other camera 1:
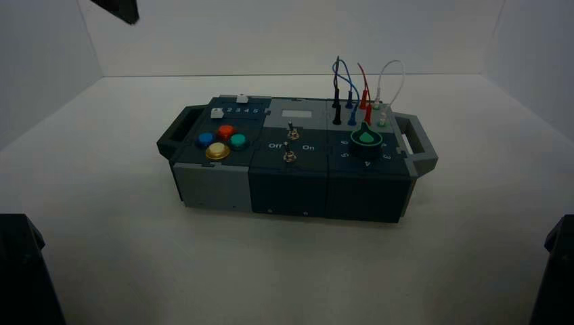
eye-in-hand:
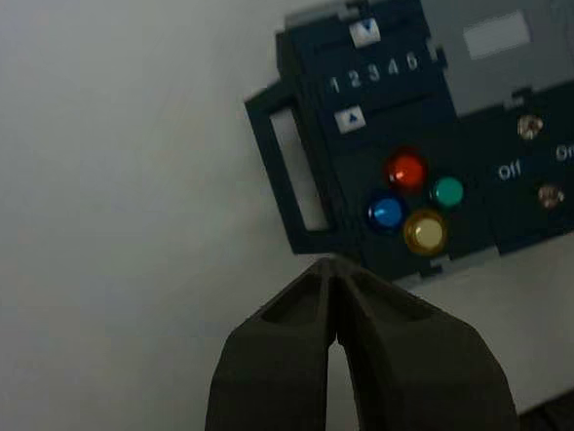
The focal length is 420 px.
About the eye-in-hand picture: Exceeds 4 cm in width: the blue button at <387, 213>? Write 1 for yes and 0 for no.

0

